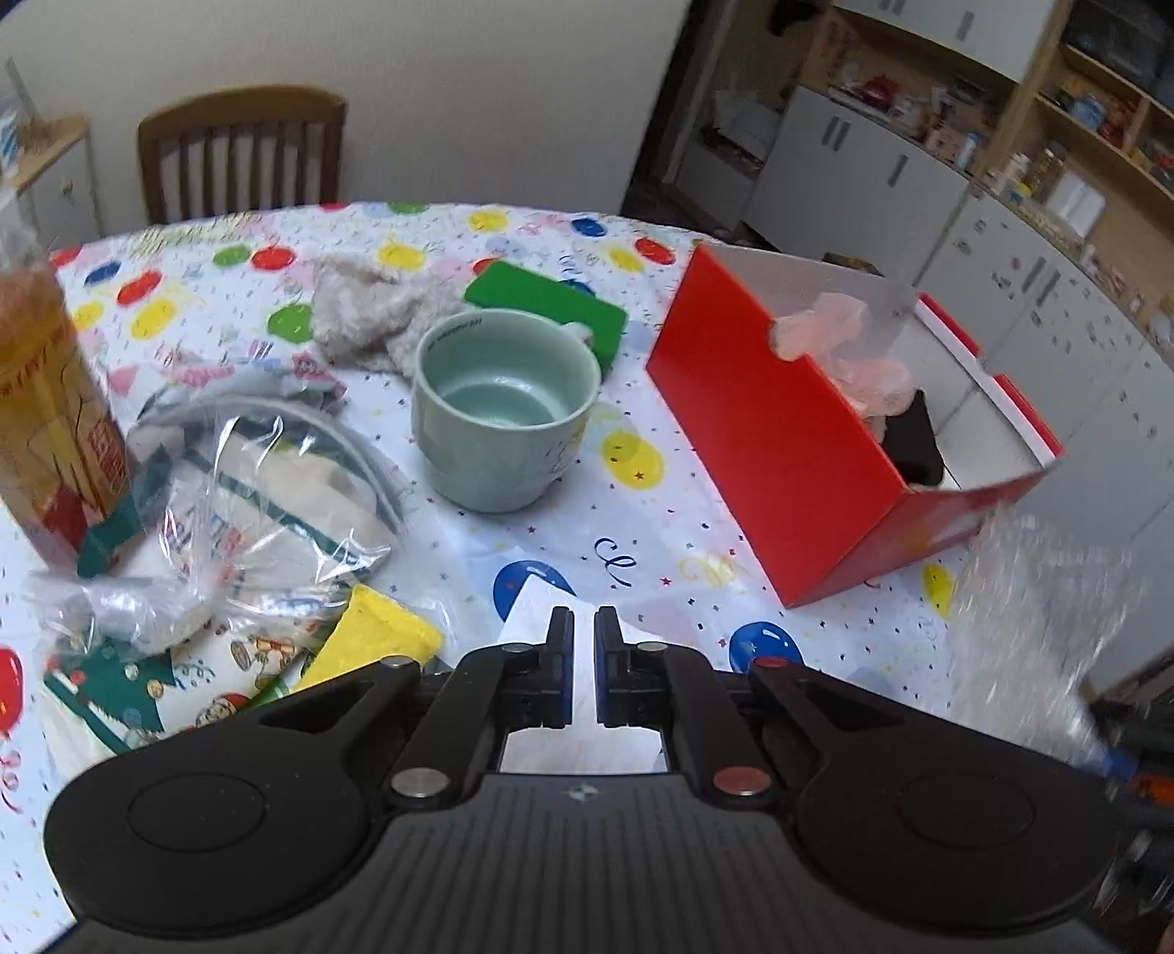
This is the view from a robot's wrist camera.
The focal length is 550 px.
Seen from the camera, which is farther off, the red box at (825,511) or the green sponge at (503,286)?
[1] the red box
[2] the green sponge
2
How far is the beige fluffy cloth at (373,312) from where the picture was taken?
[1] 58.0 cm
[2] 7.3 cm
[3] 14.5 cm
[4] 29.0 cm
4
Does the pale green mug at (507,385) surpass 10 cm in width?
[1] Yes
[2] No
2
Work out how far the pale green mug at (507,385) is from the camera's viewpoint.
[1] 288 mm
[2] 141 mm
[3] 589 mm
1
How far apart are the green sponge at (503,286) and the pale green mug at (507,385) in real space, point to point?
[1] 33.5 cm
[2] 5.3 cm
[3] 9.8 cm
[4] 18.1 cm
3
